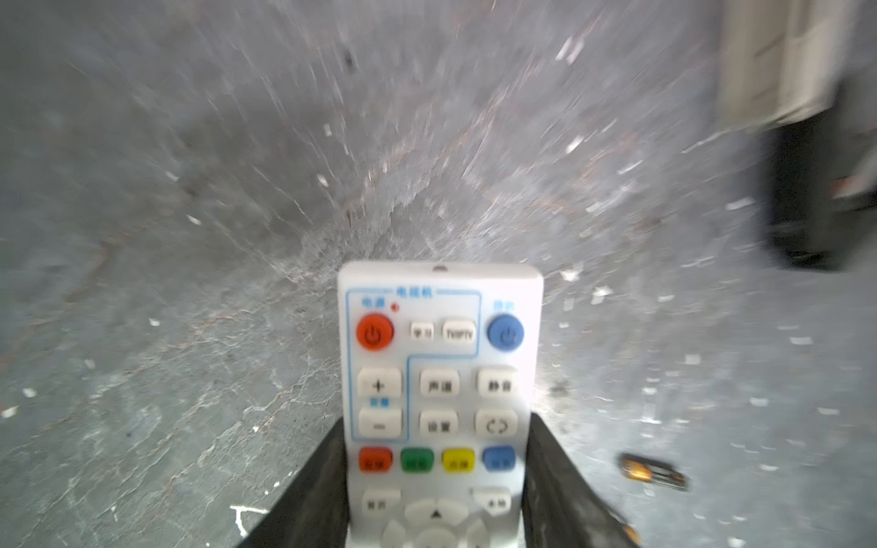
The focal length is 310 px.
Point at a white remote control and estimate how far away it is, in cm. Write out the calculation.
Location: (440, 326)
Opposite edges: (343, 404), (531, 404)
Apparent size = 531 − 343 = 188 px
True size ≈ 4.8 cm
Depth = focal length × true size ÷ apparent size = 310 × 4.8 ÷ 188 = 7.9 cm
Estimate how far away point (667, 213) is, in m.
0.203
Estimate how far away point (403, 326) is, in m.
0.075
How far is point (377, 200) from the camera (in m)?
0.181
